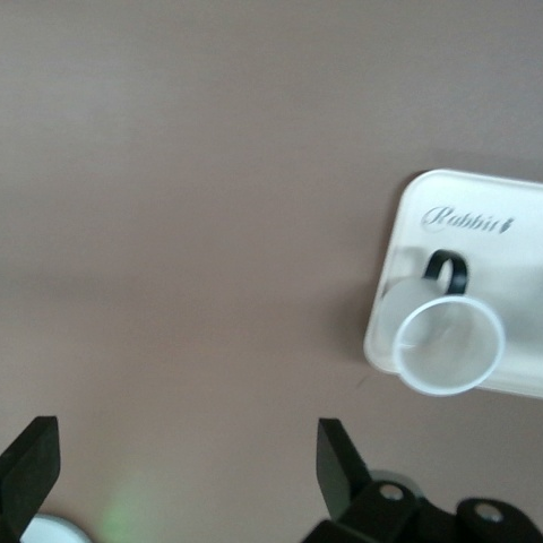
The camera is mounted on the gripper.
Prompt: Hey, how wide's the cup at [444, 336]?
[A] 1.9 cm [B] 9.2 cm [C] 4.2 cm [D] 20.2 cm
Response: B

